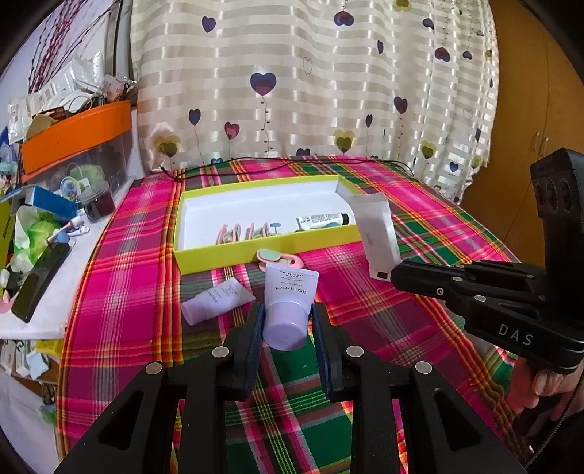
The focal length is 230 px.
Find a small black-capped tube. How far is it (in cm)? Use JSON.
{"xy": [323, 221], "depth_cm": 30.6}
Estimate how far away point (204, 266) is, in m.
0.24
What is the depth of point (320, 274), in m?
0.25
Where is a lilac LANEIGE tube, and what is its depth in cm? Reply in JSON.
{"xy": [288, 303], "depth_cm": 11.4}
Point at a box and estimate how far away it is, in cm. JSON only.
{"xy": [271, 245], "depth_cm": 25.2}
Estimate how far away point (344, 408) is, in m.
0.14
